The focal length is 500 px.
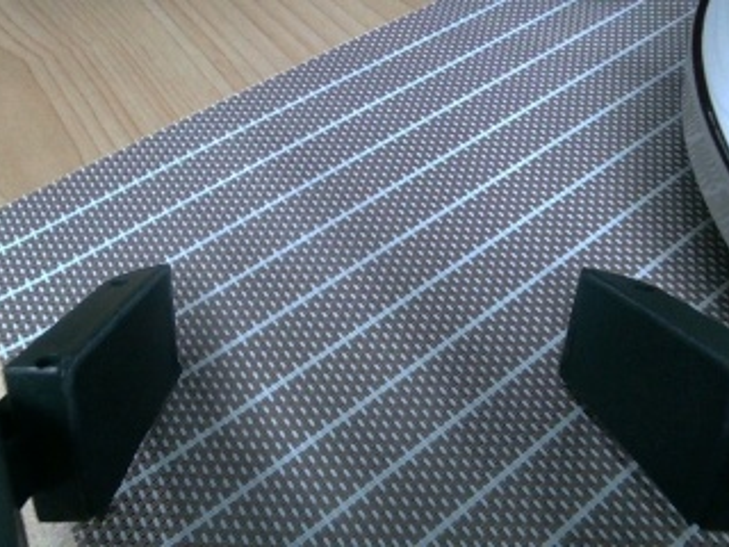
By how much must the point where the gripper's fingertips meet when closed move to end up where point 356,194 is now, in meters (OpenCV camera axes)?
(-0.001, -0.026, 0.009)

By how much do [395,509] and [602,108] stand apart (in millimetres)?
118

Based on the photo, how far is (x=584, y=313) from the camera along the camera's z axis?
0.276 ft

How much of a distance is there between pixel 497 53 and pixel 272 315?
4.14 inches

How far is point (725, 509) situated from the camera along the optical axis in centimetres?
6.1

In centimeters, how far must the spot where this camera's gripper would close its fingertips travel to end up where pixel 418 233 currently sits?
2.2

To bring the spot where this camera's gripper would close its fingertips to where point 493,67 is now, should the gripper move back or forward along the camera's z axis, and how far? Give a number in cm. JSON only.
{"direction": "forward", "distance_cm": 3.5}

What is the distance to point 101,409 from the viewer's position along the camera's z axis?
64mm

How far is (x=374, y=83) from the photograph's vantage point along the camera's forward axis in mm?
141

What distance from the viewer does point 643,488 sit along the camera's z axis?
95mm

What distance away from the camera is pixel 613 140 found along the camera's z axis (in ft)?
0.448

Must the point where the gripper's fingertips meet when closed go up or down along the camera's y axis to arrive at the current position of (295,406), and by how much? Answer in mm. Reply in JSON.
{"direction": "down", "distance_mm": 20}

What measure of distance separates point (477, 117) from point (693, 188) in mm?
56

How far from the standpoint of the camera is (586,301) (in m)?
0.083

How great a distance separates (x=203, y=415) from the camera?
0.311 ft

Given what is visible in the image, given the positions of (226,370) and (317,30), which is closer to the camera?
(226,370)

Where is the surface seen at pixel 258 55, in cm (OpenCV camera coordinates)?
(-3.2, -6.5, 14.4)

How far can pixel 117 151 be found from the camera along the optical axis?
12.4cm

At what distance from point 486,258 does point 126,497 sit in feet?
0.292

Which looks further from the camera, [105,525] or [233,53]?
[233,53]

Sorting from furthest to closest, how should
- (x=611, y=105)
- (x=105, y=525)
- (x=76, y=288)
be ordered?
1. (x=611, y=105)
2. (x=76, y=288)
3. (x=105, y=525)

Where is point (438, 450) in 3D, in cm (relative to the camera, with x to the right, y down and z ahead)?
(1.4, 3.4, 9.5)

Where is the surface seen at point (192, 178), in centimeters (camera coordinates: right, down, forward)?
(-4.3, -2.4, 12.1)

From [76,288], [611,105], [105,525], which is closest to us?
[105,525]

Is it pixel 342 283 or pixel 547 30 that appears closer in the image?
pixel 342 283

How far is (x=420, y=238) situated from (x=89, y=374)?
0.077 m

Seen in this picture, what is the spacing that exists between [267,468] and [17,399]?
0.154 feet
